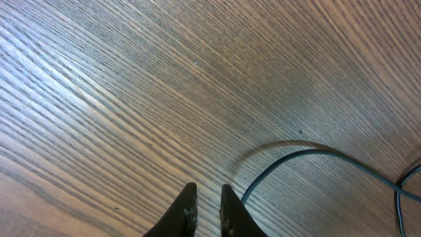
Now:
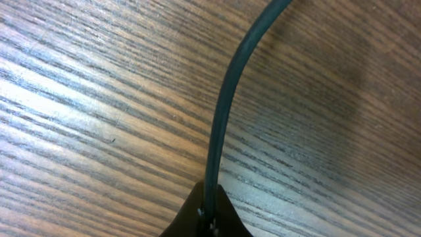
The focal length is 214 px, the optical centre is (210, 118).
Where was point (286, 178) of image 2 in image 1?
[273, 218]
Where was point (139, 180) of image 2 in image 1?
[201, 208]
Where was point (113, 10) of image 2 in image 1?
[220, 143]
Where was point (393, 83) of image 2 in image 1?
[331, 186]
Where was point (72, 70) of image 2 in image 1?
[193, 160]
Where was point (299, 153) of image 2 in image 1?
[282, 208]
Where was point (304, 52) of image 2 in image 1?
[294, 169]
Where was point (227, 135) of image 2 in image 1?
[251, 195]
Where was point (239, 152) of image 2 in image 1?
[254, 203]
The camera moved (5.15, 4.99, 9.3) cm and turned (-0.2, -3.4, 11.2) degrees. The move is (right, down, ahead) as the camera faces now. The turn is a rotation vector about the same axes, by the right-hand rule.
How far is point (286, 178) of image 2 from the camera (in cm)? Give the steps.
In image 1: (273, 218)
Lens distortion: small
Corrected for the turn = (273, 218) rotated by (0.2, 3.4, -11.2) degrees = (306, 204)
Shift in y = 204 − 178 = 26 px
Pixels from centre = 204 − 118 = 86 px
Depth = (focal length × move down − pixels from centre × move ahead) ÷ shift = (214 × 4.99 − 86 × 9.3) ÷ 26 = (1067.86 − 799.8) ÷ 26 = 268.06 ÷ 26 = 10.3 cm
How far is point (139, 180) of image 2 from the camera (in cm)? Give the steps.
In image 1: (201, 208)
Lens distortion: small
Corrected for the turn = (201, 208) rotated by (0.2, 3.4, -11.2) degrees = (231, 206)
Shift in x = 231 − 139 = 92 px
Pixels from centre = 231 − 210 = 21 px
Depth = (focal length × move right − pixels from centre × move ahead) ÷ shift = (214 × 5.15 − 21 × 9.3) ÷ 92 = (1102.1 − 195.3) ÷ 92 = 906.8 ÷ 92 = 9.9 cm
